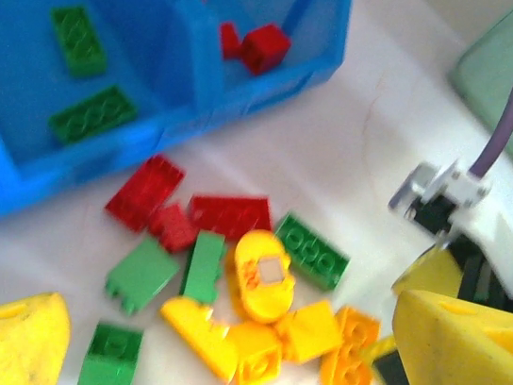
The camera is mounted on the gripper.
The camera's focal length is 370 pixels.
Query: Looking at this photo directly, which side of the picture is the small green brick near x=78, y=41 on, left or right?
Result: left
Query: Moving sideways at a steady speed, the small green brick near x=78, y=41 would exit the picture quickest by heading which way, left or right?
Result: left
